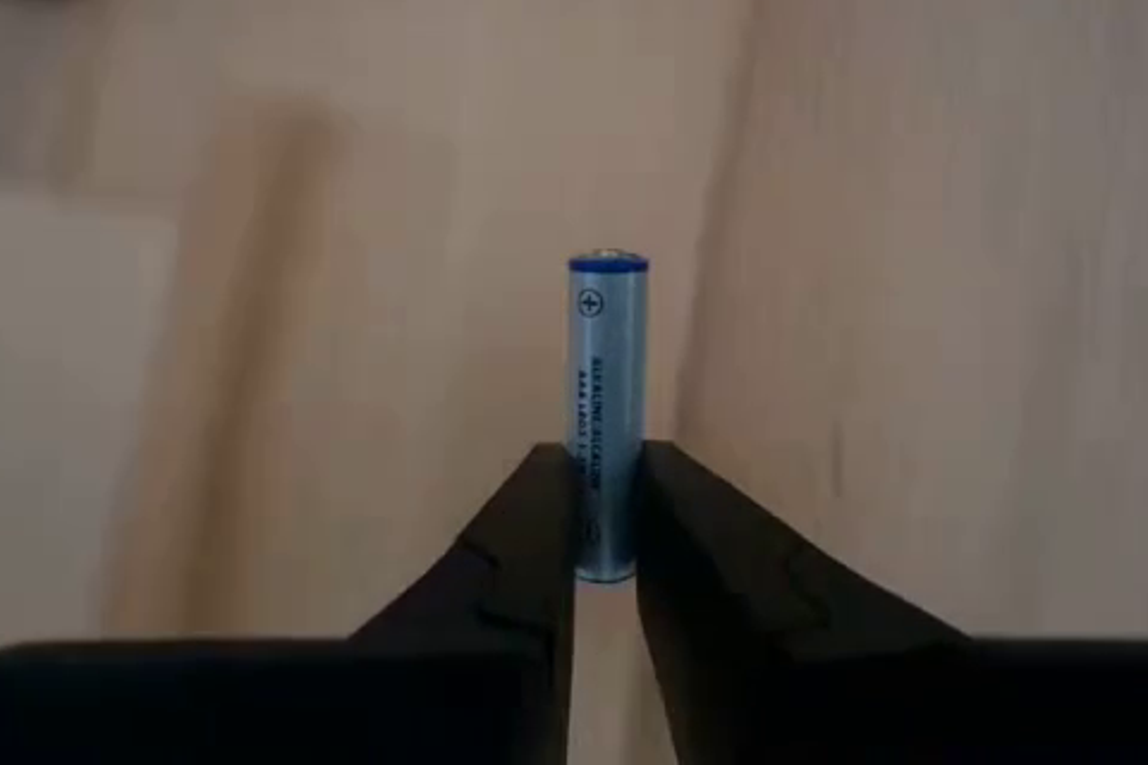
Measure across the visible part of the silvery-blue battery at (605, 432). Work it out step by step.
Real size ≈ 4.2 cm
Edges: (604, 582), (608, 252)
Size in pixels = sqrt((608 - 604)^2 + (582 - 252)^2) = 330 px
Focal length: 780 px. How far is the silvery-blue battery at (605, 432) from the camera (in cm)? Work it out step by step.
Depth = focal length * real size / size in pixels = 780 * 4.2 / 330 = 9.9 cm
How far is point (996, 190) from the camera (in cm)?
14.8
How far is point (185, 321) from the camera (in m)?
0.135
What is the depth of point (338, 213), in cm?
13.9
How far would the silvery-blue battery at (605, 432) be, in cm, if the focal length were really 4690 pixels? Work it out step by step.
Depth = focal length * real size / size in pixels = 4690 * 4.2 / 330 = 59.7 cm
